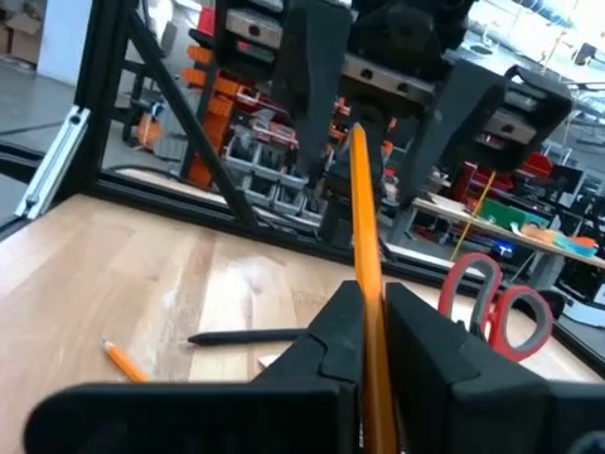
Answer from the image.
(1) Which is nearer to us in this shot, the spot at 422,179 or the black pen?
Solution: spot at 422,179
